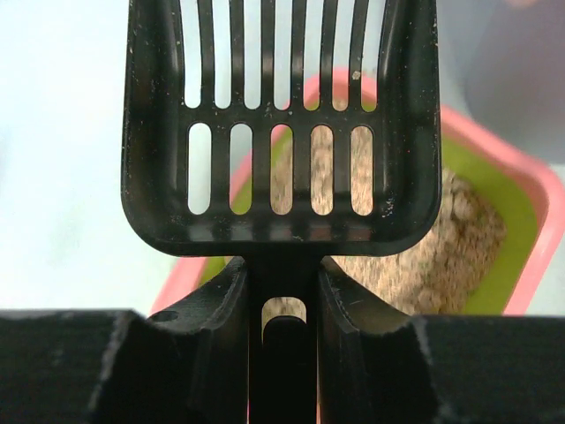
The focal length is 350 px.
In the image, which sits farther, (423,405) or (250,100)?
(250,100)

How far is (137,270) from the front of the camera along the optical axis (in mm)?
440

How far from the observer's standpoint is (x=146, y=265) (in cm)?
43.9

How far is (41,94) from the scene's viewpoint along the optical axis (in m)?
0.523

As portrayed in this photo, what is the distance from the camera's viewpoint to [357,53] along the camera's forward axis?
13.2 cm

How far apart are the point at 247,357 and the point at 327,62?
11.1cm

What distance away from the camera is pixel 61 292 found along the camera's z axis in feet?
1.478

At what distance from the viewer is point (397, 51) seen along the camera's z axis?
128 millimetres

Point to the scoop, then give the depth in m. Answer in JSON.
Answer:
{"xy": [282, 116], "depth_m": 0.134}

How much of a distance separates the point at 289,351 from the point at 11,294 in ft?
1.683

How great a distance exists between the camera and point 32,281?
0.461m

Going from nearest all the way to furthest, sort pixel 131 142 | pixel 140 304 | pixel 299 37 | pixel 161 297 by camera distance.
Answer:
pixel 131 142 < pixel 299 37 < pixel 161 297 < pixel 140 304

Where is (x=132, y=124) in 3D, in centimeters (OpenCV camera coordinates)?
(-4.9, -2.9, 11.0)

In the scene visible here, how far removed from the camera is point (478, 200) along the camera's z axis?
0.355 m

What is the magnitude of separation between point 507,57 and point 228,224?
1.106ft

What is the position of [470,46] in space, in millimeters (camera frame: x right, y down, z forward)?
(232, -213, 432)

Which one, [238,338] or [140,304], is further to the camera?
[140,304]

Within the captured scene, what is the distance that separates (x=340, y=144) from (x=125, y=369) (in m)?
0.115
